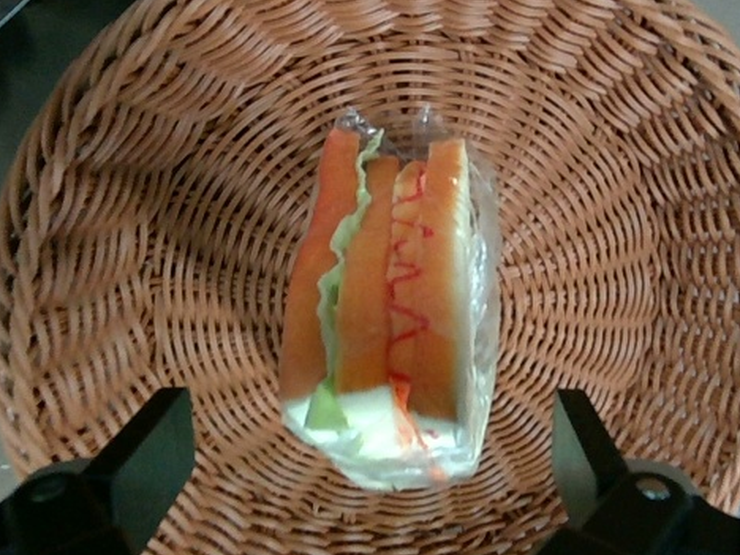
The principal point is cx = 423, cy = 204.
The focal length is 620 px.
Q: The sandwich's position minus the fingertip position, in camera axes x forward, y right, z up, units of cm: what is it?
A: [-0.6, 0.3, 3.0]
